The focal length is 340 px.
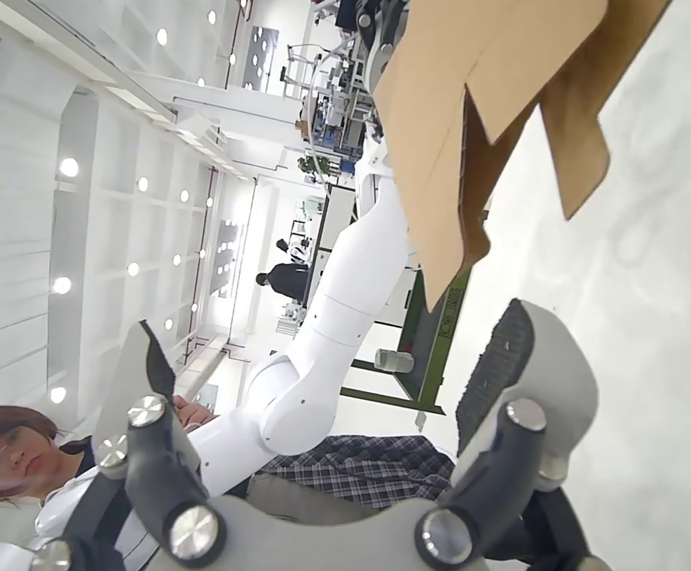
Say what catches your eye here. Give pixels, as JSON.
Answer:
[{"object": "carton", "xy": [457, 88]}]

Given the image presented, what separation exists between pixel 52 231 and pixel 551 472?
218.44 inches

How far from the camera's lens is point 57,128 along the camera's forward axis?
3831mm

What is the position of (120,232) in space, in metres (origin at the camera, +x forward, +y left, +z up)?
(4.990, 3.486, 0.815)

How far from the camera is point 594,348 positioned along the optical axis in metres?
0.349

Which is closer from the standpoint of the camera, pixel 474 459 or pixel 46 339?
pixel 474 459

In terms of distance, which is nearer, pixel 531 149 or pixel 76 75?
pixel 531 149

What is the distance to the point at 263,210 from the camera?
22.576 ft

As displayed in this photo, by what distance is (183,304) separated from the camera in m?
6.819

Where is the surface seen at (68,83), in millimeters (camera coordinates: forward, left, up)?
(3854, 3369, 2469)

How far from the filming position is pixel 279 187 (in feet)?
22.357

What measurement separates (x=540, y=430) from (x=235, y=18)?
853.3 centimetres

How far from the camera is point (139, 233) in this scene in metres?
5.395

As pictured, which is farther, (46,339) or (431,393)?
(46,339)

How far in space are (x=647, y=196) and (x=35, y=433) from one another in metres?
1.018

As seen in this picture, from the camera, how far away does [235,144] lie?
6879 mm

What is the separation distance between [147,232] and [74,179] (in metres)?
1.422

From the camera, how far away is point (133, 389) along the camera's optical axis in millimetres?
87
